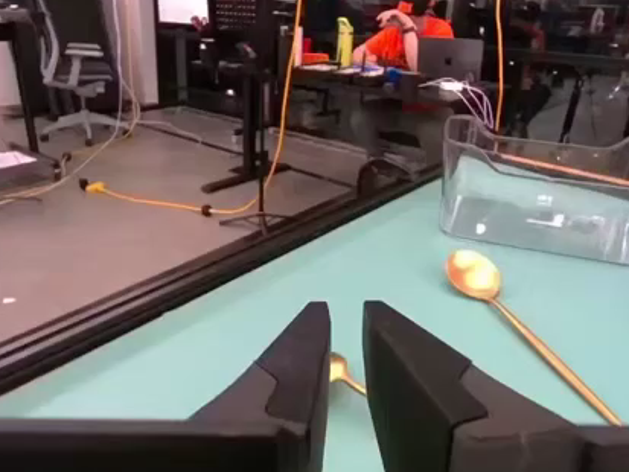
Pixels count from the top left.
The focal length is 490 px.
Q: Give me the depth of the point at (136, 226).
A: Approximately 2.64m.
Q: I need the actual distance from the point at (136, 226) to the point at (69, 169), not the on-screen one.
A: Approximately 1.16m.
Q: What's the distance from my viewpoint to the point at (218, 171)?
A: Approximately 3.58m.
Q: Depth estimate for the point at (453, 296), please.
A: Approximately 0.46m.
